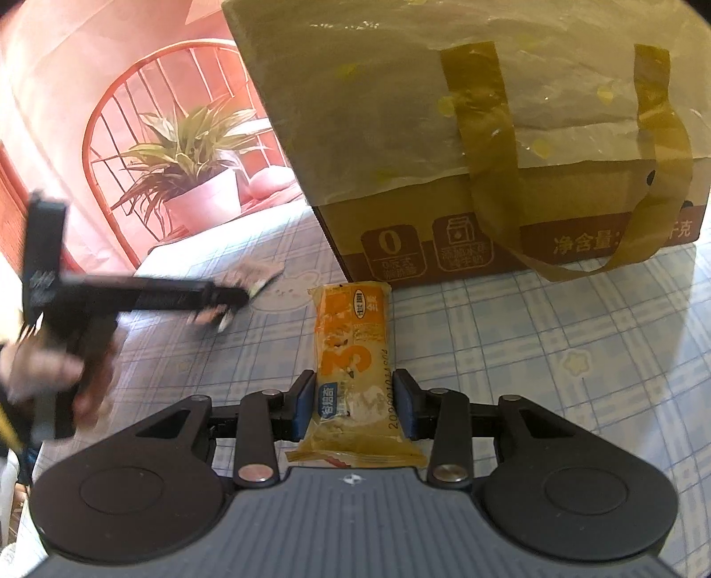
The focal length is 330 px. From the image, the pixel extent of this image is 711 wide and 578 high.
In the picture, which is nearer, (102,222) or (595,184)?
(595,184)

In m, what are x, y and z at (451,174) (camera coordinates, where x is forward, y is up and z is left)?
(0.168, 0.065, -0.053)

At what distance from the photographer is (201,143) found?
0.469 metres

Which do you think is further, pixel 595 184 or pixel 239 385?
pixel 239 385

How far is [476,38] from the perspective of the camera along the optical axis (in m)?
0.114

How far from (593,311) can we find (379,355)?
0.137 metres

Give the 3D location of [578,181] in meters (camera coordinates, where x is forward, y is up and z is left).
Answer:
(0.151, 0.064, -0.129)

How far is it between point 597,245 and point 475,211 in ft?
0.309

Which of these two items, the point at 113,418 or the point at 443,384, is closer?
the point at 443,384

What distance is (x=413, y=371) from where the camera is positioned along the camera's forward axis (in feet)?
0.601

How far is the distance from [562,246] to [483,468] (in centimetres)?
14.8

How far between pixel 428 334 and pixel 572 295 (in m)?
0.098

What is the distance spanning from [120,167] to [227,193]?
210mm

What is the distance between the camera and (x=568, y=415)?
0.131 metres

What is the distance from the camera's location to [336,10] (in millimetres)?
113

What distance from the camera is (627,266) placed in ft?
0.562

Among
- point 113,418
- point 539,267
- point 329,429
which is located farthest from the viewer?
point 113,418

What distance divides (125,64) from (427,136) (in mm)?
527

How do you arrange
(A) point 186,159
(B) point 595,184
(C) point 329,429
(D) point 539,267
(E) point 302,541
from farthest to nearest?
(A) point 186,159, (D) point 539,267, (B) point 595,184, (C) point 329,429, (E) point 302,541

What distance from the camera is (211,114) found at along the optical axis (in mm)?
445

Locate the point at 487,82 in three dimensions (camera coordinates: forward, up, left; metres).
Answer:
(0.129, 0.102, -0.066)

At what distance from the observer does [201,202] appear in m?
0.524

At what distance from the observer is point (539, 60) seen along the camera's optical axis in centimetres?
11.4
